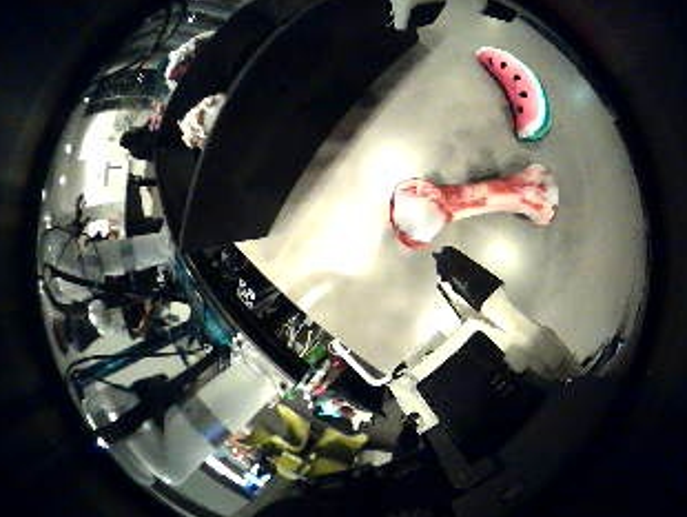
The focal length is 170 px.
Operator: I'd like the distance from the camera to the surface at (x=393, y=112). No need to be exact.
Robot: ~0.15 meters
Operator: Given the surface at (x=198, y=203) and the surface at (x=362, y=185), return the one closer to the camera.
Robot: the surface at (x=198, y=203)
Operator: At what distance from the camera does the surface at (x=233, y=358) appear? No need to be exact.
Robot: ~0.27 meters
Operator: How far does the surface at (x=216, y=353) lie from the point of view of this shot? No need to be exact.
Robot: ~0.32 meters
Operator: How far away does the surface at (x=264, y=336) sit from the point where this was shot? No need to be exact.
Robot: ~0.28 meters
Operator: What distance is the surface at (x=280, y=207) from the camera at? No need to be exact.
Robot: ~0.23 meters
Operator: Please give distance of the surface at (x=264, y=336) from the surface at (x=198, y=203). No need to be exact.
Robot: ~0.26 meters
